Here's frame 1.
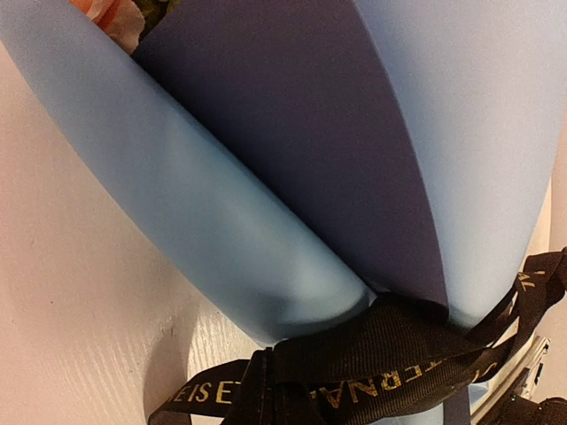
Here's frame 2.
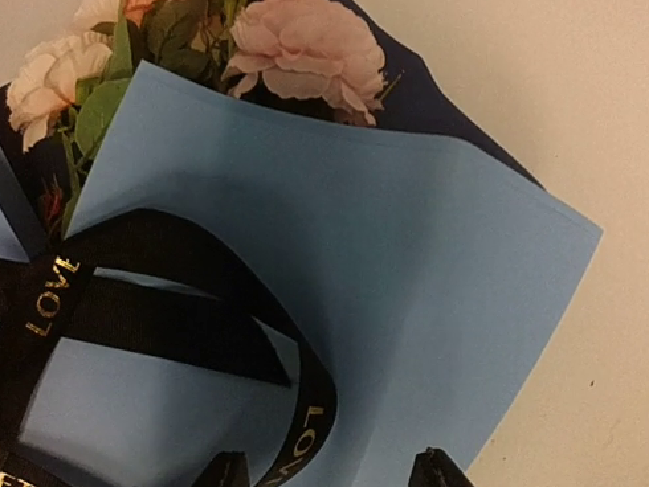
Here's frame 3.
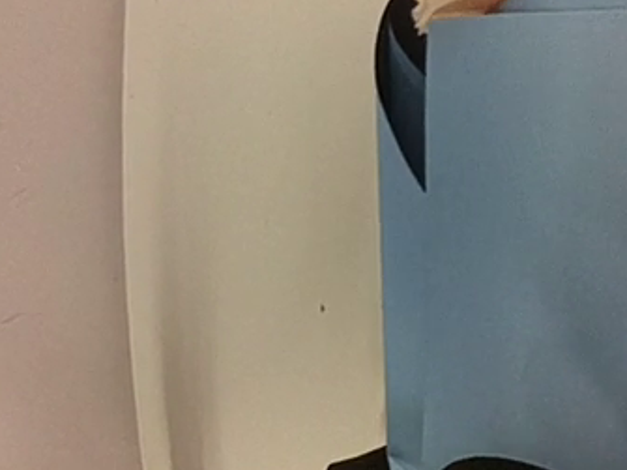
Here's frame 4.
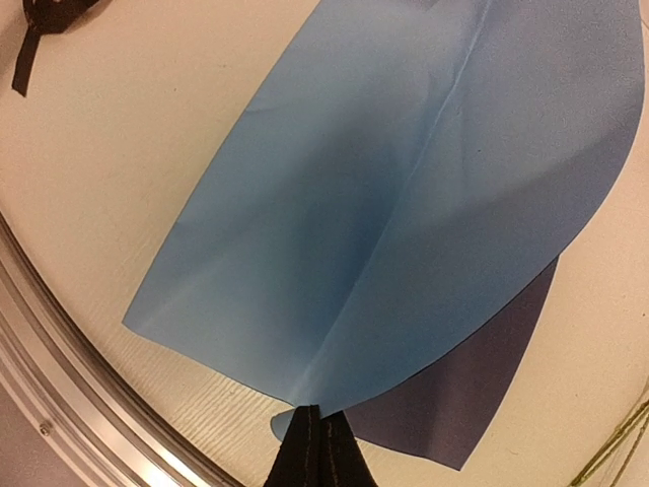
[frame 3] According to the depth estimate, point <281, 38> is 305 millimetres from the camera.
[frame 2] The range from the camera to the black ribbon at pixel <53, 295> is 150 millimetres.
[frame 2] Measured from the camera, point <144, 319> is 156 millimetres away.
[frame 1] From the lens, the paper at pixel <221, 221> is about 65 millimetres away.
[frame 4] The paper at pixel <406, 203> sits 226 millimetres from the camera.
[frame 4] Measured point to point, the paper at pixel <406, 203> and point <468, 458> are 200 millimetres apart.
